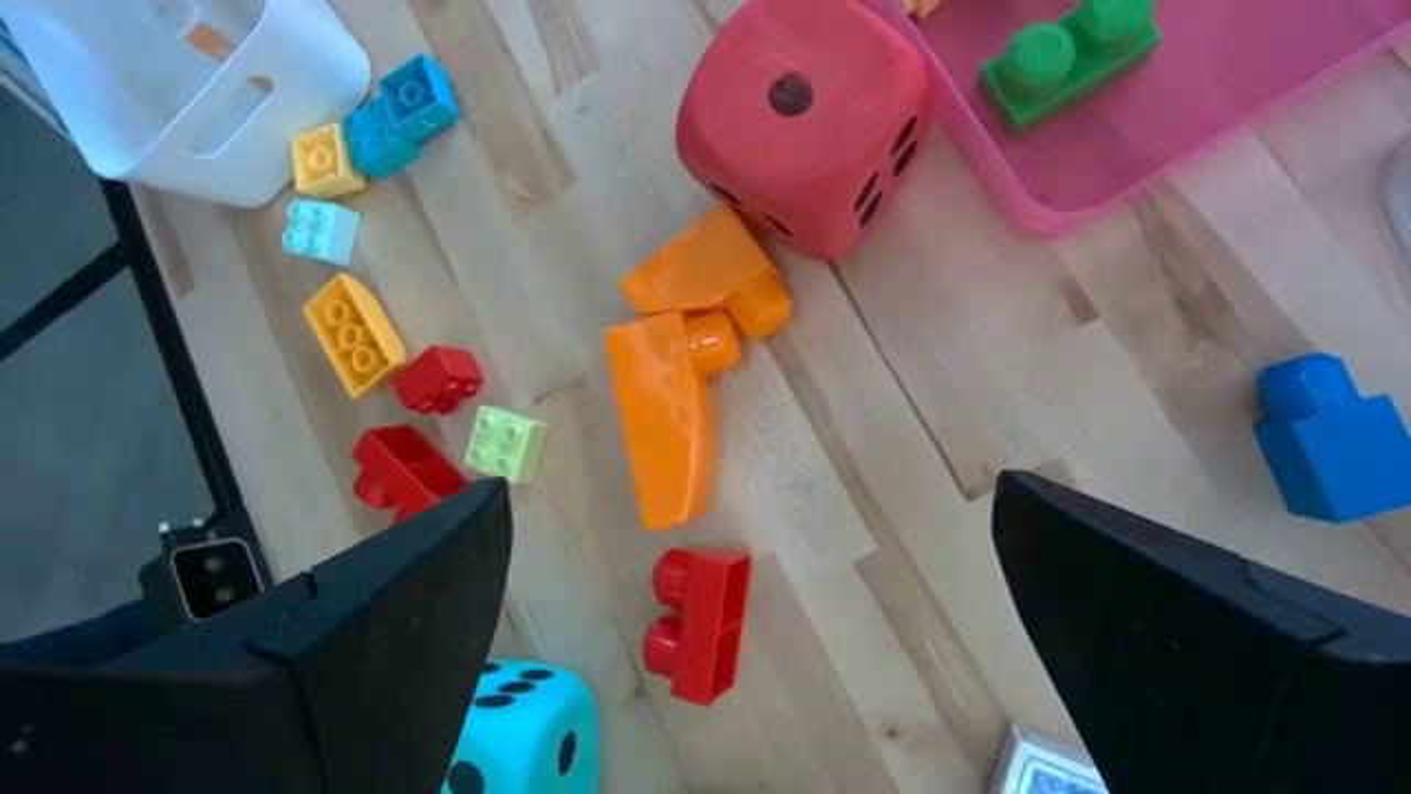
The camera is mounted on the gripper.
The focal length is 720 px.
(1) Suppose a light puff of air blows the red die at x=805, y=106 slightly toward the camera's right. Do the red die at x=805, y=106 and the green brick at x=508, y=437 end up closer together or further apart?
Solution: further apart
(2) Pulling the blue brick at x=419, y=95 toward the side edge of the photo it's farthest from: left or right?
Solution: right
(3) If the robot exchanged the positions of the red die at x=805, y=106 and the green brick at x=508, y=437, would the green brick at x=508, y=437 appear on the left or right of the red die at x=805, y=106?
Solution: right
